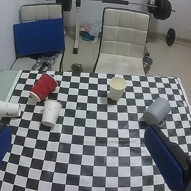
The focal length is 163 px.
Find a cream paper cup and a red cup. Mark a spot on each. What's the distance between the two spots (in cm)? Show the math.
Cream paper cup: pixel (117, 88), depth ≈ 65.1 cm
Red cup: pixel (44, 86), depth ≈ 68.8 cm
Difference across the image ≈ 30.6 cm
Depth difference = 68.8 − 65.1 = 3.7 cm
Distance = √(difference across the image² + depth difference²) = √(30.6² + 3.7²) = 30.8 cm
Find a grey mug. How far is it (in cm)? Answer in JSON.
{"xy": [157, 111], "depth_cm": 56.9}
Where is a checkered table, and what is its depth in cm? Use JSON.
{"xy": [89, 162], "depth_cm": 51.1}
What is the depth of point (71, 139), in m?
0.58
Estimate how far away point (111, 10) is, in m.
1.23
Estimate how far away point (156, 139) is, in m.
0.10
